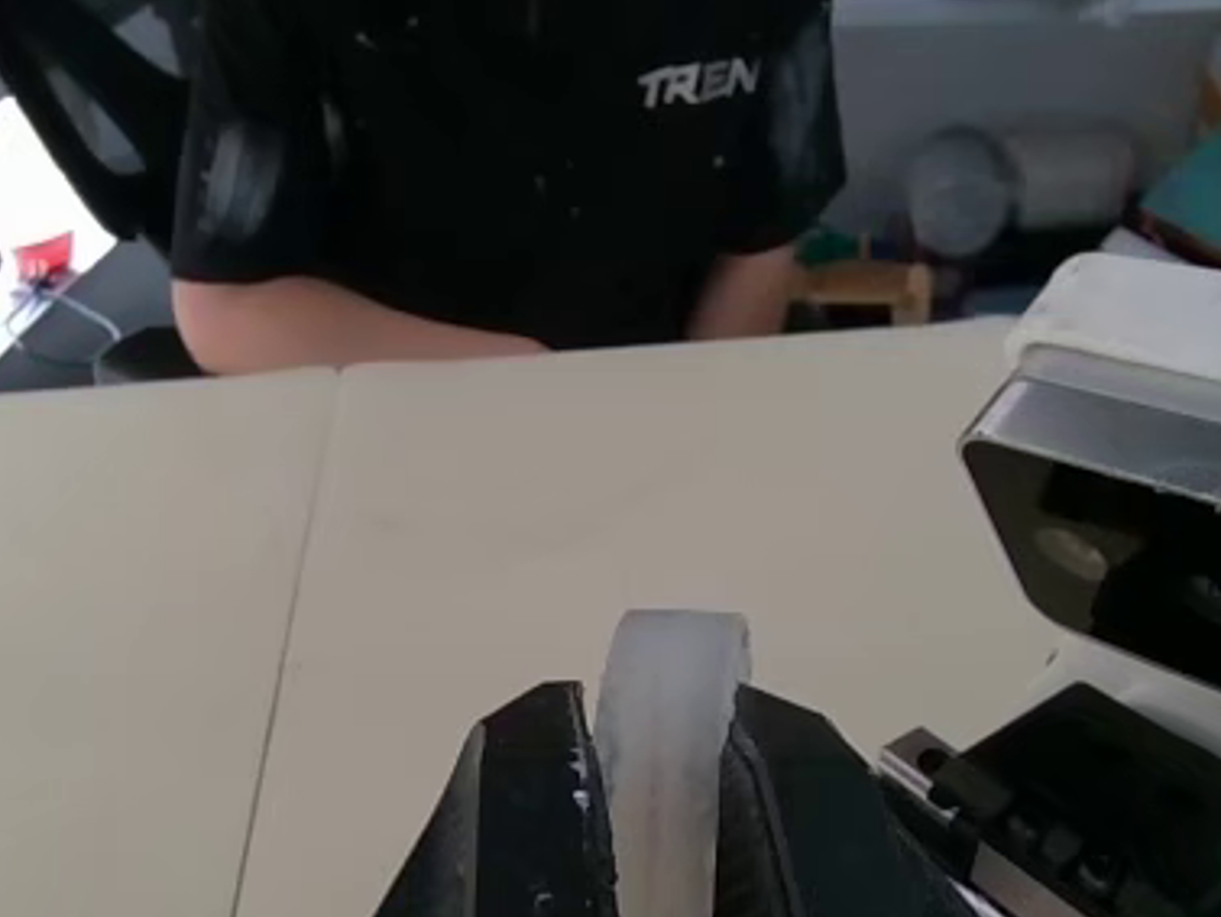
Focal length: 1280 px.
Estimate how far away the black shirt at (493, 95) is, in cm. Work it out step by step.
Actual size ≈ 41.8 cm
Edge pixels: (195, 95), (830, 95)
Apparent size = 830 - 195 = 635 px
Depth = focal length × actual size / apparent size = 1280 × 41.8 / 635 = 84.3 cm
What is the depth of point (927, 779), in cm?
16.7
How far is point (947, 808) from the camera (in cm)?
16.4
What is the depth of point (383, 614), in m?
0.469
